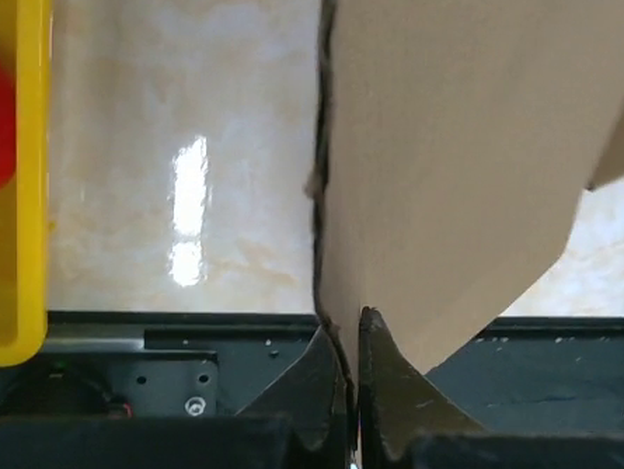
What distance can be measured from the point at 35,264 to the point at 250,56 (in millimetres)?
159

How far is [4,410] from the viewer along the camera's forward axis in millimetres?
325

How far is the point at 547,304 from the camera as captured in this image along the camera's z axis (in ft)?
1.424

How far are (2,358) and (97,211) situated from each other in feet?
0.311

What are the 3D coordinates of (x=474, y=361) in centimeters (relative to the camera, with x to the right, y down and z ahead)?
(13.2, 10.3, 43.4)

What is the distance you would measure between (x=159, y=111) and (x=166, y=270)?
99 millimetres

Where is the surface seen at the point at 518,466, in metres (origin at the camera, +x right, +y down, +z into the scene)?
(0.012, 0.014, 0.031)

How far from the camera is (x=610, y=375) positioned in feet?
1.553

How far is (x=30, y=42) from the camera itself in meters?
0.244

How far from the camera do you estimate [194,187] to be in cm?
34.1

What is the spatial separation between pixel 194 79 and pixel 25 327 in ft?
0.524

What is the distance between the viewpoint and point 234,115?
331 mm

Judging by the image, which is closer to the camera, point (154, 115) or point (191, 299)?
point (154, 115)

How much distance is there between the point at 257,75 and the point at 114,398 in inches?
9.10

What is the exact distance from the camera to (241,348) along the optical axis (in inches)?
15.21

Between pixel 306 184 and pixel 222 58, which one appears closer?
pixel 222 58

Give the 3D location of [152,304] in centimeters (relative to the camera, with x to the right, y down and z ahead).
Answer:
(-10.3, 4.5, 36.3)

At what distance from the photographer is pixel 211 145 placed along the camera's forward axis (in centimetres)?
33.4

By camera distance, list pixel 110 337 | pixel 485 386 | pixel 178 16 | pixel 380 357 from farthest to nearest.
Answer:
pixel 485 386, pixel 110 337, pixel 178 16, pixel 380 357

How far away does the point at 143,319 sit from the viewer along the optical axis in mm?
369

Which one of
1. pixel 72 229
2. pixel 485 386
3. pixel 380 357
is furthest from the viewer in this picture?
pixel 485 386

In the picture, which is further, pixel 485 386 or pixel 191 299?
pixel 485 386

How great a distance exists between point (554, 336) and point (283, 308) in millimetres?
235
